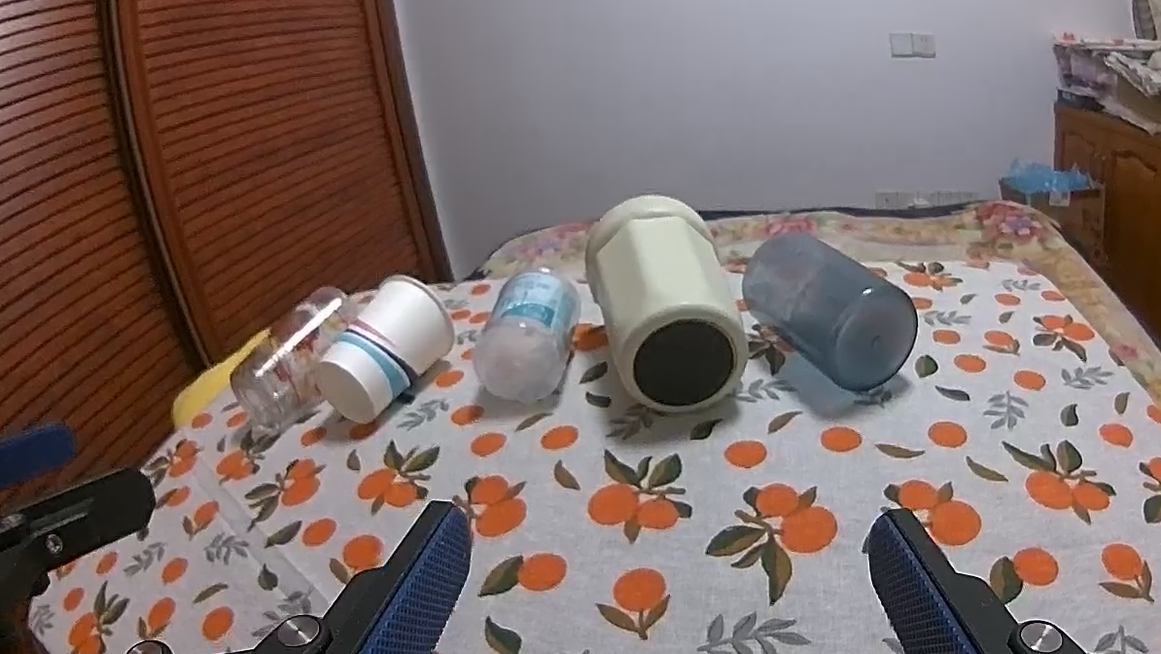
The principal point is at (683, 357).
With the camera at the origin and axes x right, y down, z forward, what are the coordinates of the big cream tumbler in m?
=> 0.001, -0.019, 0.291
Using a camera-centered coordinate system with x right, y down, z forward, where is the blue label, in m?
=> -0.080, -0.030, 0.354
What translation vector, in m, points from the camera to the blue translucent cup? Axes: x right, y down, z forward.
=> 0.086, -0.020, 0.307
